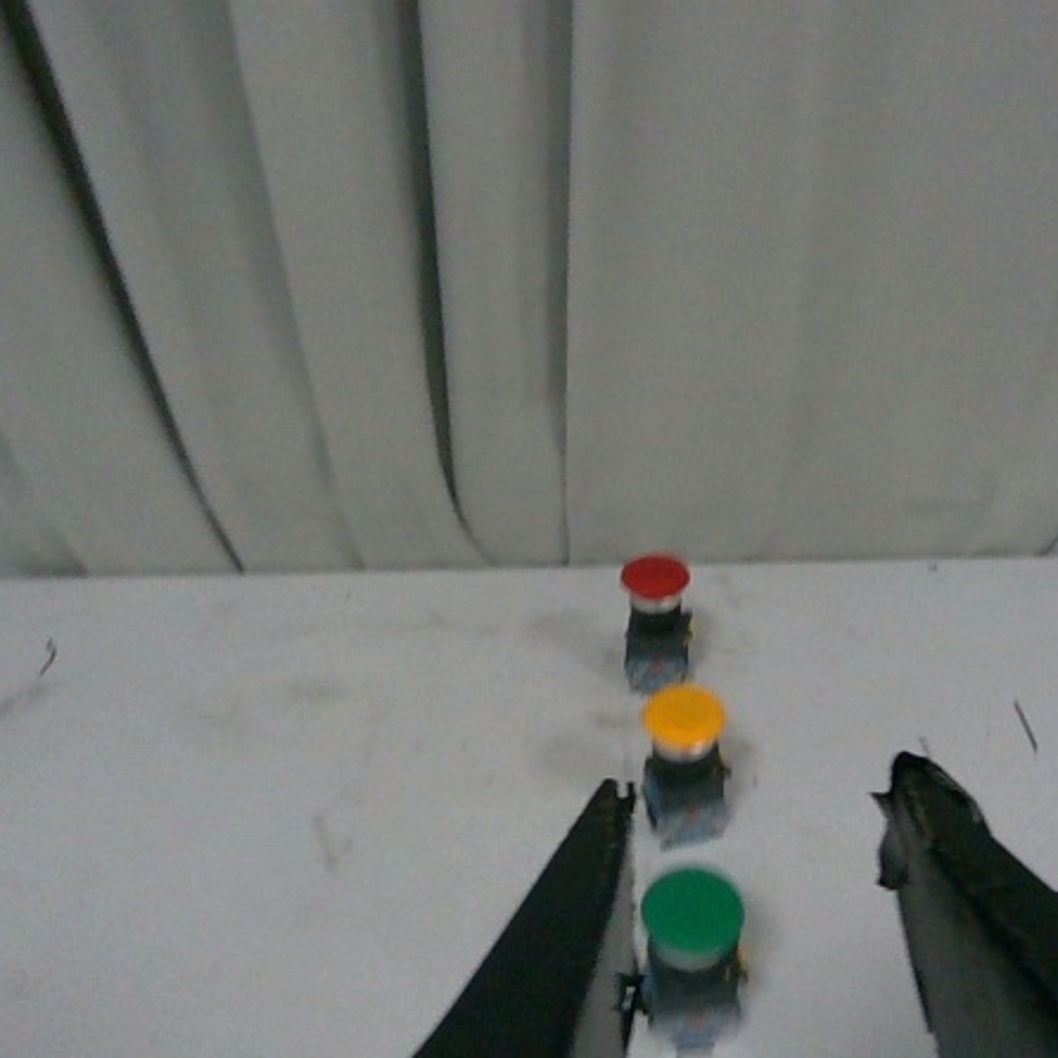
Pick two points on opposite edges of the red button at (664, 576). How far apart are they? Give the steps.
Actual size ≈ 3.8 cm
Opposite edges: (622, 576), (689, 576)
Apparent size = 689 − 622 = 67 px
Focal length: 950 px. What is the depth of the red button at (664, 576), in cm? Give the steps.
Distance = focal length × actual size / apparent size = 950 × 3.8 / 67 = 53.9 cm
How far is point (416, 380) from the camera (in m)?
0.529
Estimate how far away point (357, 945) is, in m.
0.432
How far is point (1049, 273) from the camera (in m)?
0.505
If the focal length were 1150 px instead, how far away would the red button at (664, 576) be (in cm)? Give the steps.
Distance = focal length × actual size / apparent size = 1150 × 3.8 / 67 = 65.2 cm
